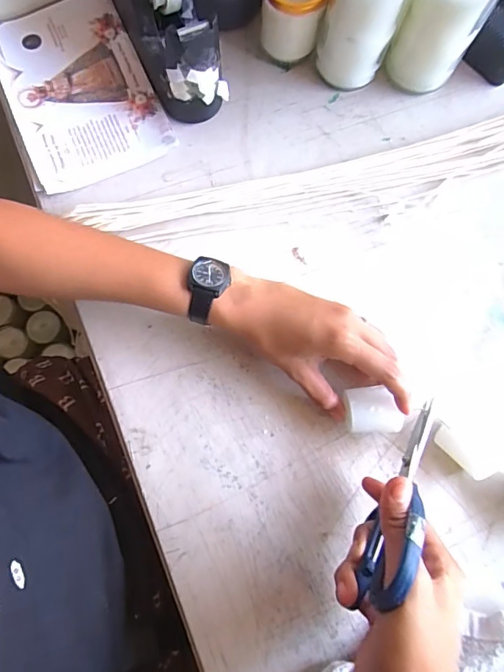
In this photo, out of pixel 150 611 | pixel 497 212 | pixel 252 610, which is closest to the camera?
pixel 252 610

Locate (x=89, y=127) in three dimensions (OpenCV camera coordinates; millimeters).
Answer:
(-164, -210, 448)

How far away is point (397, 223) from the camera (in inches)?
17.83

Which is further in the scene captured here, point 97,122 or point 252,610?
point 97,122

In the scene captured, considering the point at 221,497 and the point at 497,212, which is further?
the point at 497,212

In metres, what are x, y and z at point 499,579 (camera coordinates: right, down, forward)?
(0.197, 0.192, 0.396)

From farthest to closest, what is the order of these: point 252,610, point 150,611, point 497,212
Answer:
point 497,212, point 150,611, point 252,610

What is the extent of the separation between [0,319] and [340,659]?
905mm

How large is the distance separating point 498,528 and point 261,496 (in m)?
0.197

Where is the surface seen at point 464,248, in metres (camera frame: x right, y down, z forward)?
(0.204, -0.086, 0.454)

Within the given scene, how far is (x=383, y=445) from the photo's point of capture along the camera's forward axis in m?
0.411

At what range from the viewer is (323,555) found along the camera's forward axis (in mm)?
389

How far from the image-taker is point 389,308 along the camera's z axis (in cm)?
44.0

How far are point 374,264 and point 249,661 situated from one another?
1.121 ft

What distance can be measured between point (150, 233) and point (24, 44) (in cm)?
26.3

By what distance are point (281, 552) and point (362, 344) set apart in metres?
0.179

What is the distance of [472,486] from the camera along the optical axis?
1.348ft

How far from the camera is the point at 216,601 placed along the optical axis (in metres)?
0.374

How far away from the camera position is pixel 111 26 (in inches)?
18.60

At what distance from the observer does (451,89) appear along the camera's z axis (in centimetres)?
48.9

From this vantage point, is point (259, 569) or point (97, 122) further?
point (97, 122)

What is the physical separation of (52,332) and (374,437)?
30.36 inches

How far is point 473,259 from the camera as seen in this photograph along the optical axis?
453 millimetres
